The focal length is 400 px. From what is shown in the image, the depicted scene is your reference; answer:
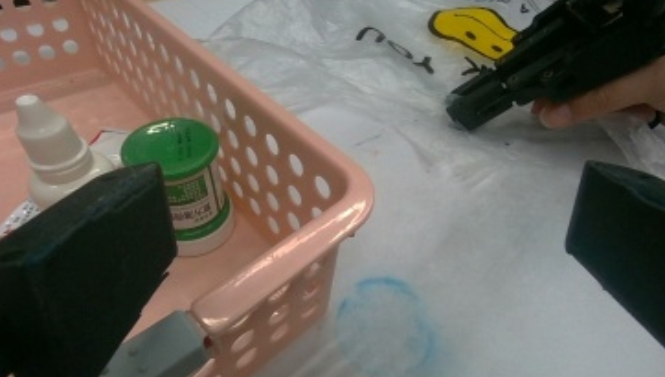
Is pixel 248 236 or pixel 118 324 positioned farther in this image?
pixel 248 236

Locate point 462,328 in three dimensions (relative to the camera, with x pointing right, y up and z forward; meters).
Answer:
(0.061, -0.065, 0.182)

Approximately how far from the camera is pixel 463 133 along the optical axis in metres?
0.284

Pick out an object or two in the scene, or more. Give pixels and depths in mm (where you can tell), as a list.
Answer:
- white dropper bottle (52, 151): 148 mm
- green-capped jar (180, 182): 168 mm
- faint blue ring (384, 320)

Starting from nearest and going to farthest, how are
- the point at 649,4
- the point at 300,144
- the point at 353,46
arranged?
the point at 300,144, the point at 649,4, the point at 353,46

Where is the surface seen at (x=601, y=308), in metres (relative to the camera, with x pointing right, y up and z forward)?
(0.136, -0.060, 0.192)

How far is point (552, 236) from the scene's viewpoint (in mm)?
222

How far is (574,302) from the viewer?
0.636 feet

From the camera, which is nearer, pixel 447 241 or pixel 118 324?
pixel 118 324

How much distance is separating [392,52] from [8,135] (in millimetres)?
286

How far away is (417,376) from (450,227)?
88 mm

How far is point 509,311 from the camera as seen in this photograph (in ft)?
0.619

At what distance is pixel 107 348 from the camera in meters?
0.065

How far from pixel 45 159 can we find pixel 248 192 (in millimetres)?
80

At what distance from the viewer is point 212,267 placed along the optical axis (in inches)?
7.71

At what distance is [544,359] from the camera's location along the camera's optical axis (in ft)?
0.566

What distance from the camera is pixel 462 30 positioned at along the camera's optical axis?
1.296 ft

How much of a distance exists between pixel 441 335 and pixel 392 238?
0.058m
